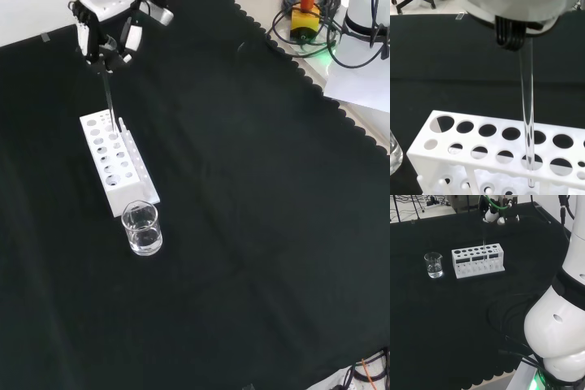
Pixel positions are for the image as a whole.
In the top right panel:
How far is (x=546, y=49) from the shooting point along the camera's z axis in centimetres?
57.8

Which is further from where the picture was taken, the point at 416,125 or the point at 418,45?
the point at 418,45

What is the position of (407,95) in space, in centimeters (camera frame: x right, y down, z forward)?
(-16.2, -0.4, 50.5)

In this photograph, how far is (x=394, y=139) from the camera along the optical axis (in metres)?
0.370

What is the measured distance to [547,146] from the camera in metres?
0.269

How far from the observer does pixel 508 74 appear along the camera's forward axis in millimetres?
523

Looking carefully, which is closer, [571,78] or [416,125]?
[416,125]

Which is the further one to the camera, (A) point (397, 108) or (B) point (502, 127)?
(A) point (397, 108)

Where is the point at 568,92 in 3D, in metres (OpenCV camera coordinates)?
(0.150, -0.009, 0.460)

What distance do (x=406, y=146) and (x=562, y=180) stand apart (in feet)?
0.863

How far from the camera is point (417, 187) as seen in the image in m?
0.347

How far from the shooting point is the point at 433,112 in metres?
0.329

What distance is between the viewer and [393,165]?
14.33 inches

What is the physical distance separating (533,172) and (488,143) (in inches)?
2.35

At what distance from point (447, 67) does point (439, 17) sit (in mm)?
286

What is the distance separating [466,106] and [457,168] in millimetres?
136

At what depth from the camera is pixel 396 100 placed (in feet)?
1.627
